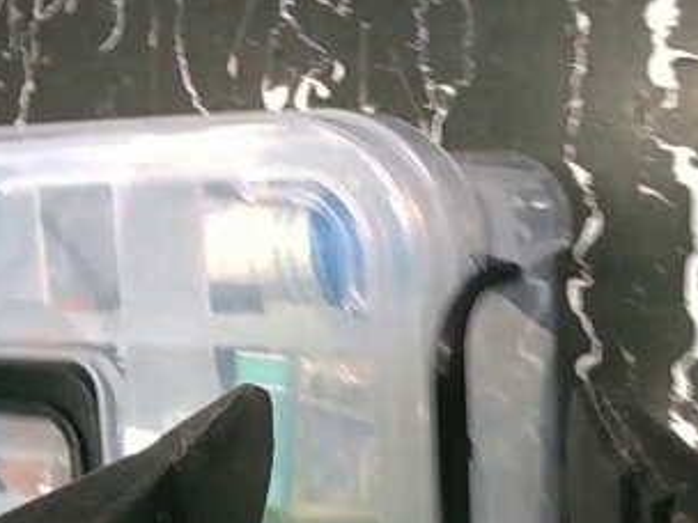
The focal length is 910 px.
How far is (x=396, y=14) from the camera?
0.287 meters

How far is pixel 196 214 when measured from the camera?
17.3 centimetres

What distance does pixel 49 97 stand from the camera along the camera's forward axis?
1.146 feet

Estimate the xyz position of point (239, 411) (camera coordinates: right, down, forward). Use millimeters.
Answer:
(-16, 22, 134)

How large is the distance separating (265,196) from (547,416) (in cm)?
14.7

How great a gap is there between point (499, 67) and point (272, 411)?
153 millimetres

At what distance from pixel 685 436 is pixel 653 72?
108 mm

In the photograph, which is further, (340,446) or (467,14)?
(467,14)

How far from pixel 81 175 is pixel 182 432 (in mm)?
76

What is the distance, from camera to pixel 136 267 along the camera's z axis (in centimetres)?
17.9

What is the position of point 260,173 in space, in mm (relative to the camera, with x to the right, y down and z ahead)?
(-15, -16, 166)

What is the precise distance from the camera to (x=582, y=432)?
0.449 ft

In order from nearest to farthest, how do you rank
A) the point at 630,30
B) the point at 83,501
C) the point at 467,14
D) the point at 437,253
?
the point at 83,501
the point at 437,253
the point at 630,30
the point at 467,14

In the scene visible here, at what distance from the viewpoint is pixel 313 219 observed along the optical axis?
0.163 meters

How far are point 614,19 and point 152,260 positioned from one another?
156mm

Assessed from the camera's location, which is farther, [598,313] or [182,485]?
[598,313]

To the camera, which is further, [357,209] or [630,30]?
[630,30]

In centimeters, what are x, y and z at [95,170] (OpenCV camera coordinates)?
(-4.8, -1.7, 18.0)

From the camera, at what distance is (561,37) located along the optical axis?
0.868ft

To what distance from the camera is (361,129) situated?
0.159 metres

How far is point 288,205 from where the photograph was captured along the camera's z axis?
0.165m

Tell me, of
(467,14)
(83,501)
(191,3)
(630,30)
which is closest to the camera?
(83,501)
